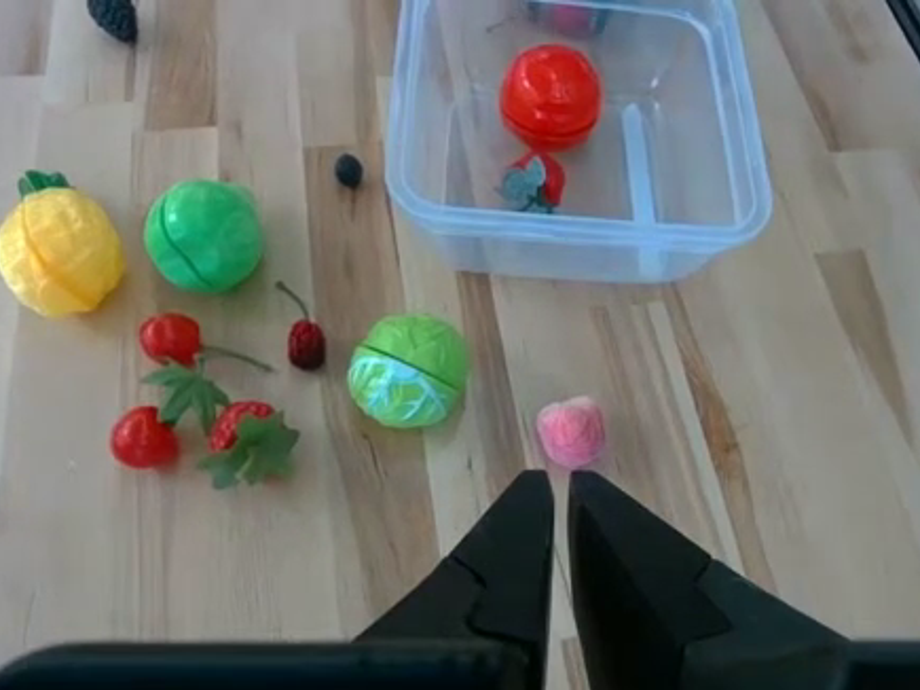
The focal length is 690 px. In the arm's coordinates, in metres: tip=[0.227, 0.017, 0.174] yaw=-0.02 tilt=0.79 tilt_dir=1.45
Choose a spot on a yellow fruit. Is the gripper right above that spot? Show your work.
Yellow fruit: at (60, 246)
Spot straight below the gripper: (491, 632)
Error right in the image: about -0.189 m
Error up in the image: about 0.148 m
Image right, in the arm's axes = (cos(yaw), sin(yaw)) = (cos(-0.02), sin(-0.02)) = (1.000, -0.020)
Image up, in the arm's axes = (-sin(yaw), cos(yaw)) = (0.020, 1.000)
Move = error right * image right + error up * image up = -0.189 * (1.000, -0.020) + 0.148 * (0.020, 1.000) = (-0.186, 0.152) m
Goal = tip + move = (0.227, 0.017) + (-0.186, 0.152) = (0.041, 0.169) m
Distance to move = sqrt((-0.186)^2 + 0.152^2) = 0.240 m
Lined up (within 0.02 m)? 0.240 >= 0.02, so no
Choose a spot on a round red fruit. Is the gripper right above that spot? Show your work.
Round red fruit: at (144, 443)
Spot straight below the gripper: (491, 632)
Error right in the image: about -0.147 m
Error up in the image: about 0.071 m
Image right, in the arm's axes = (cos(yaw), sin(yaw)) = (cos(-0.02), sin(-0.02)) = (1.000, -0.020)
Image up, in the arm's axes = (-sin(yaw), cos(yaw)) = (0.020, 1.000)
Move = error right * image right + error up * image up = -0.147 * (1.000, -0.020) + 0.071 * (0.020, 1.000) = (-0.146, 0.074) m
Goal = tip + move = (0.227, 0.017) + (-0.146, 0.074) = (0.081, 0.091) m
Distance to move = sqrt((-0.146)^2 + 0.074^2) = 0.164 m
Lined up (within 0.02 m)? 0.164 >= 0.02, so no
